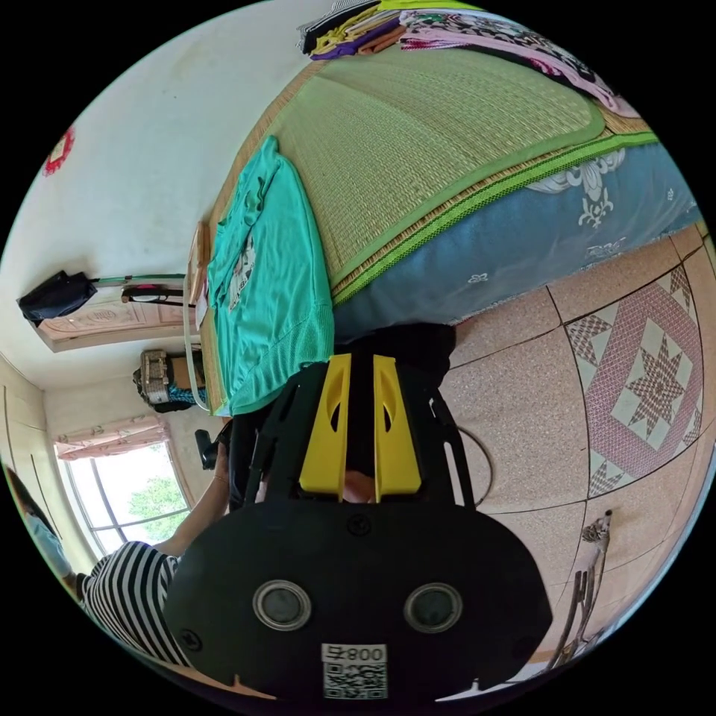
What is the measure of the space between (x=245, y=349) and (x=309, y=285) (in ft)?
1.016

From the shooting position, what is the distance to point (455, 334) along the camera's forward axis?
0.679 meters

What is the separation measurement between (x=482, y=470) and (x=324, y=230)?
37.79 inches

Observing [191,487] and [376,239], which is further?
[191,487]

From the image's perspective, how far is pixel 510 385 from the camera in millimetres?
625

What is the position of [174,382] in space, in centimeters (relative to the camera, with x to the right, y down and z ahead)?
(-222.7, 24.5, 187.9)

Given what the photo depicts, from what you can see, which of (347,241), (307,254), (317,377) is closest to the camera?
(317,377)

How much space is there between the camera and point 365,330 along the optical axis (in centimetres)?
33.5

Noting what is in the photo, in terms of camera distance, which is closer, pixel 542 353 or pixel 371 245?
pixel 371 245

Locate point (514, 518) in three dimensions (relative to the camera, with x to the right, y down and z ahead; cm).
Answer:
(68.1, 69.4, 60.4)

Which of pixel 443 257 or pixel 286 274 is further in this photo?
pixel 286 274

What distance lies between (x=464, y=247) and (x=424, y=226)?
45 mm

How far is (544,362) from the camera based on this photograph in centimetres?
53.5

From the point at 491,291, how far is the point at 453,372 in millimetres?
538

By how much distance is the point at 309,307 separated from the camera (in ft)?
0.911

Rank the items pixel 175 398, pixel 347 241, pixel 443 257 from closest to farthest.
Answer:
1. pixel 443 257
2. pixel 347 241
3. pixel 175 398

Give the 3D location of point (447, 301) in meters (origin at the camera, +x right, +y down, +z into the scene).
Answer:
(0.126, -0.086, 0.277)

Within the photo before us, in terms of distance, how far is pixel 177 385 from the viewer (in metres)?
1.910

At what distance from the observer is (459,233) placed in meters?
0.159

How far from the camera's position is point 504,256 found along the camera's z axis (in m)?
0.175

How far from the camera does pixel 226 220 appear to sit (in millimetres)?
621

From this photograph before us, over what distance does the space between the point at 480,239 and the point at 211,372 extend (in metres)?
1.153

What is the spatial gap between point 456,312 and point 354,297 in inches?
9.30
